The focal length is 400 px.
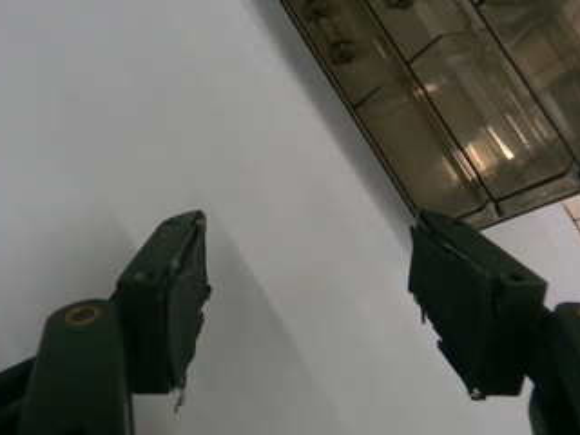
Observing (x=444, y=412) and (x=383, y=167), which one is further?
(x=383, y=167)

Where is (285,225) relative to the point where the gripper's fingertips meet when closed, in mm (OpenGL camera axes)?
(-6, 3, -46)

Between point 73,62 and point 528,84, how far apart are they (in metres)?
0.167

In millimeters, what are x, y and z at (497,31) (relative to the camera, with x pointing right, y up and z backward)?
(79, 71, -152)

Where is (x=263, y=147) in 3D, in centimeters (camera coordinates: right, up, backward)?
(-1.1, 3.0, -16.7)

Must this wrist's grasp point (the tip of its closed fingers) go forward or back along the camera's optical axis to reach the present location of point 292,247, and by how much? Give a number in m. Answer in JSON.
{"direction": "forward", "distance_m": 0.044}

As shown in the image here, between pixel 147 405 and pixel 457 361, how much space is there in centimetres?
8.1

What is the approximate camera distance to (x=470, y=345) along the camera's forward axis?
0.076 metres

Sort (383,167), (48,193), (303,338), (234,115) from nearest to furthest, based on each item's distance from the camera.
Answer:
(48,193), (303,338), (234,115), (383,167)

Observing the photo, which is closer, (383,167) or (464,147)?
(464,147)

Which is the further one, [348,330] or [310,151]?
[310,151]

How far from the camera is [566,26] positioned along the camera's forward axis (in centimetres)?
13.9

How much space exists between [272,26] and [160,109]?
8.7cm

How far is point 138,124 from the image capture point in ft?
0.457

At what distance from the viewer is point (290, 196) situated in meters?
0.166

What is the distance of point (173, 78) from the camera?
6.08 inches

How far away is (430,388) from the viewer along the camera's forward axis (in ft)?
0.557

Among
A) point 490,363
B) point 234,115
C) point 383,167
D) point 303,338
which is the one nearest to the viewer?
point 490,363

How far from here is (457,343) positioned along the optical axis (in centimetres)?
8.0

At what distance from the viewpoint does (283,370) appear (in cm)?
13.5

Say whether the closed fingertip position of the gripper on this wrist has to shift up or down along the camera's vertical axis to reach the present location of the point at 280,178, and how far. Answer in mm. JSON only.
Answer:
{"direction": "up", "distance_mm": 23}

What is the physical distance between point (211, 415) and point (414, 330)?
9.9 cm

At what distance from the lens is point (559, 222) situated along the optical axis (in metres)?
0.304

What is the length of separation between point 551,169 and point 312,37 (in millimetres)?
125

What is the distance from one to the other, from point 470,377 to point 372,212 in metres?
0.118

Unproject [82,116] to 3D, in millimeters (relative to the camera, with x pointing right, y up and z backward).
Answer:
(-69, 34, -128)

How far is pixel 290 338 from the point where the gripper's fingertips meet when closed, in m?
0.047
